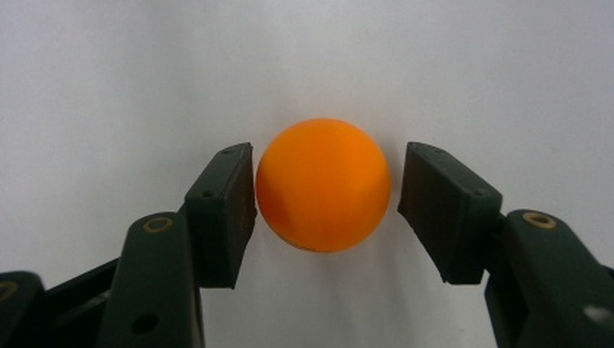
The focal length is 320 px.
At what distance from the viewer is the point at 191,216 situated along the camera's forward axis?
7.1cm

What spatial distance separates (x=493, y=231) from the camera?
0.070 metres

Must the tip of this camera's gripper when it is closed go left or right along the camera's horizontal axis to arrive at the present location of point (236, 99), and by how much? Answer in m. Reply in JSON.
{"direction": "left", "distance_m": 0.035}

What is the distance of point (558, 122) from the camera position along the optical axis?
11.4cm

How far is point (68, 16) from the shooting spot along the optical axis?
0.120 m

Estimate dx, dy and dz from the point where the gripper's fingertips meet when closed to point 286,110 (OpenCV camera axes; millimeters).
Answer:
(-16, -30, 5)

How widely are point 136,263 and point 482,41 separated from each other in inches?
5.11

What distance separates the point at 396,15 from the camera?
11.6 centimetres

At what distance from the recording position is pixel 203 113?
118 millimetres

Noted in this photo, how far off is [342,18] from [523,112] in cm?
7.5

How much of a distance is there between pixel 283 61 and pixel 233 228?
70mm

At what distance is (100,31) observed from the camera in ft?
0.393

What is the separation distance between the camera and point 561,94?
114 mm

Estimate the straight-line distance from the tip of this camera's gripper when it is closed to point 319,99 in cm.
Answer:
3.5

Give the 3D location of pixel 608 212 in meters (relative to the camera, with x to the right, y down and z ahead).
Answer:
(0.110, 0.014, 0.113)

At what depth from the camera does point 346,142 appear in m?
0.084

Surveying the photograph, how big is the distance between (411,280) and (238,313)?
6.6cm

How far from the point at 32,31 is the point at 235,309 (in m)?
0.132

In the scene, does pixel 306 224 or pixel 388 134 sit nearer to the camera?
pixel 306 224

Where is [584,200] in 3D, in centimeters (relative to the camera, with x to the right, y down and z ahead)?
(10.1, 1.0, 11.4)

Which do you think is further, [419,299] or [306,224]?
[419,299]

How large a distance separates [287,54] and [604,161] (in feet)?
0.401

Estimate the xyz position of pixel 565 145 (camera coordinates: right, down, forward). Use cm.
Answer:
(9.5, -1.0, 11.4)

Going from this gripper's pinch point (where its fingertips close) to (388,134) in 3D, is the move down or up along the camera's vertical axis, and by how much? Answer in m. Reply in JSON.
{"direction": "up", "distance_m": 0.021}
